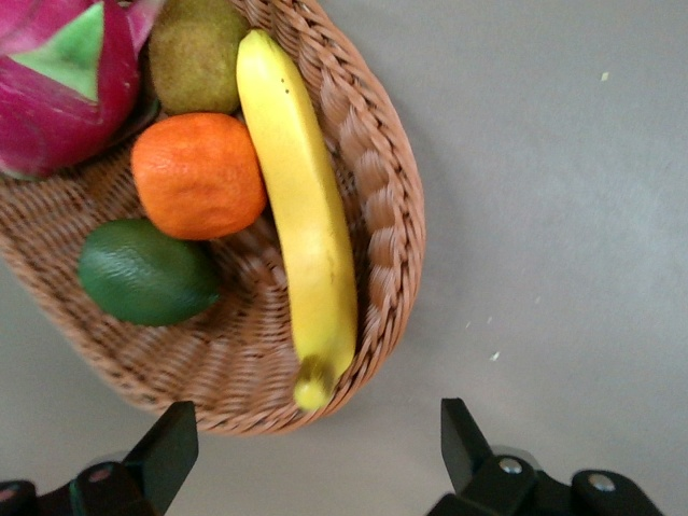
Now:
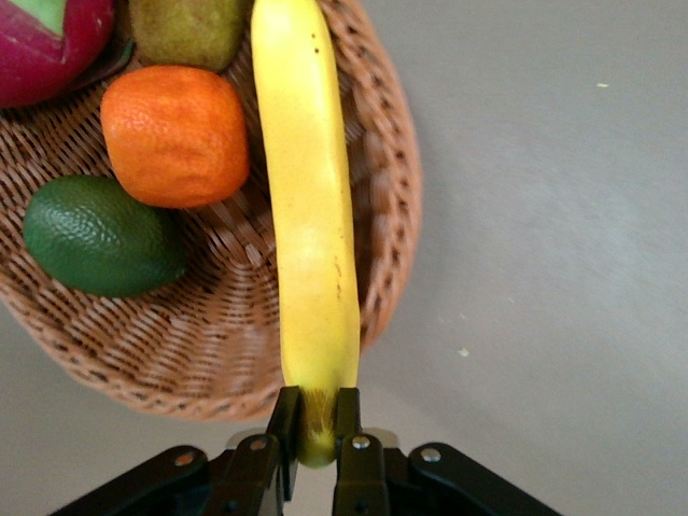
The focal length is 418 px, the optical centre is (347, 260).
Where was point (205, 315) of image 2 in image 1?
[241, 336]
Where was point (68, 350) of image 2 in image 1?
[120, 377]
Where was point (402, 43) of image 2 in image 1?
[400, 63]
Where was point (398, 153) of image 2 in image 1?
[398, 168]
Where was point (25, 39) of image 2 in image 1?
[67, 108]
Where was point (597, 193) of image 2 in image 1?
[614, 183]
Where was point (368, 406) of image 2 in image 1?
[405, 416]
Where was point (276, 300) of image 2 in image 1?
hidden
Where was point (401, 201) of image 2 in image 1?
[404, 213]
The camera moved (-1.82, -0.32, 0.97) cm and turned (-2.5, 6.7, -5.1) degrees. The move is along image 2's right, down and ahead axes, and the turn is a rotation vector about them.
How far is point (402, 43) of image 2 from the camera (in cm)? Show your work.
In image 1: (400, 63)
Lens distortion: small
Without the rotation = (400, 63) rotated by (2.5, -6.7, 5.1) degrees = (370, 46)
Parallax in x = 370 - 402 = -32 px
Pixels from centre = 370 - 347 = 23 px
Depth = (focal length * move right - pixels from centre * move ahead) / parallax = (418 * (-1.82) - 23 * 0.97) / (-32) = (-760.76 - 22.31) / (-32) = -783.07 / (-32) = 24.5 cm
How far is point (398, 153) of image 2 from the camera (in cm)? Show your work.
In image 1: (398, 168)
Lens distortion: small
Without the rotation = (398, 168) rotated by (2.5, -6.7, 5.1) degrees = (358, 152)
Parallax in x = 358 - 398 = -40 px
Pixels from centre = 358 - 347 = 11 px
Depth = (focal length * move right - pixels from centre * move ahead) / parallax = (418 * (-1.82) - 11 * 0.97) / (-40) = (-760.76 - 10.67) / (-40) = -771.43 / (-40) = 19.3 cm
